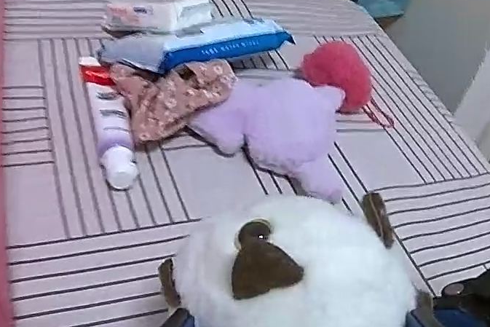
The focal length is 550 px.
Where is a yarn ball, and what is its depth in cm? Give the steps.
Location: (336, 65)
Opposite edges: (314, 50), (370, 99)
Apparent span = √((370 − 314)² + (99 − 50)²) = 74 px
Physical span ≈ 5.8 cm
Distance from the camera = focal length × physical span ÷ apparent span = 550 × 5.8 ÷ 74 = 43.1 cm
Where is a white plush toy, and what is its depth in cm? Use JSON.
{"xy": [299, 295], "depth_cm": 13.9}
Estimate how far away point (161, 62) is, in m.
0.331
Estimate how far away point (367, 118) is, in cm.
43.6
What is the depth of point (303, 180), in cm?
34.6
